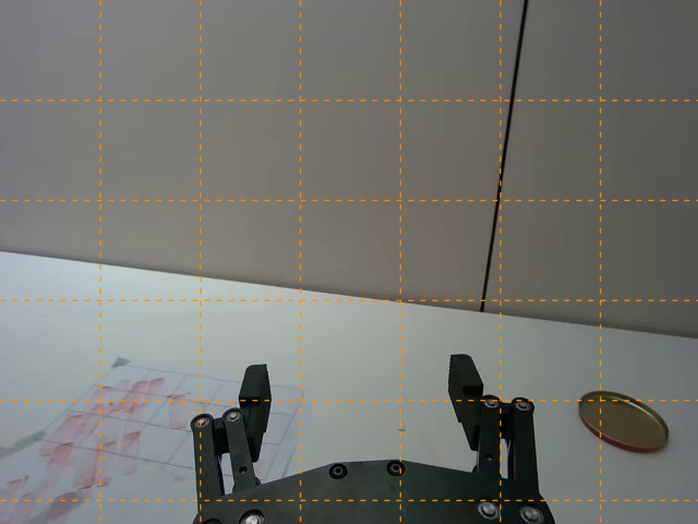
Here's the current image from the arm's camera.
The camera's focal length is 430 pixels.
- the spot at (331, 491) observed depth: 10.8 centimetres
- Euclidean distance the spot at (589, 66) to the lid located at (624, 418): 32.3 centimetres
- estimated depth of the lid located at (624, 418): 36.8 centimetres
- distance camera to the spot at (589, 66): 40.5 centimetres
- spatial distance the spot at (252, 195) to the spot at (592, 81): 39.0 centimetres
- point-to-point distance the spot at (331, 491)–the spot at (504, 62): 43.4 centimetres
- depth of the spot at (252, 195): 54.2 centimetres
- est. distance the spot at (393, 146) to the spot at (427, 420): 28.8 centimetres
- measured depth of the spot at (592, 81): 40.9 centimetres
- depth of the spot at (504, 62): 42.1 centimetres
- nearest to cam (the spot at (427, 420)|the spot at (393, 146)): the spot at (427, 420)
